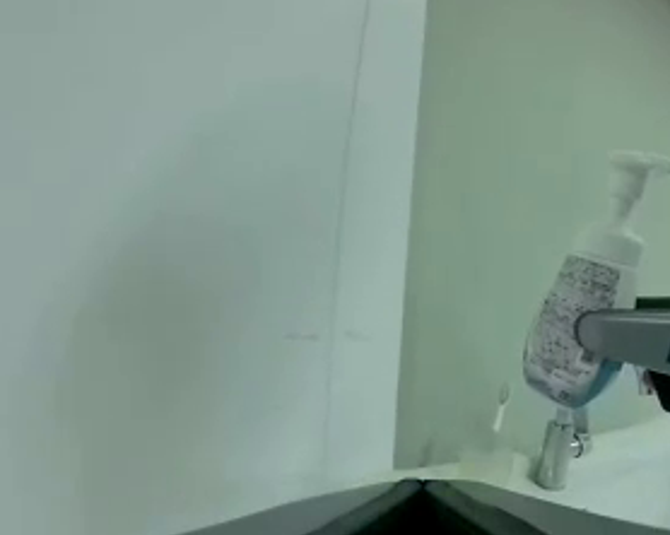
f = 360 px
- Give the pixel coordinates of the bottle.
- [569, 307]
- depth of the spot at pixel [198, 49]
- 0.440 m
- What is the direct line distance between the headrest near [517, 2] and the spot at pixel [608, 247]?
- Not in the image
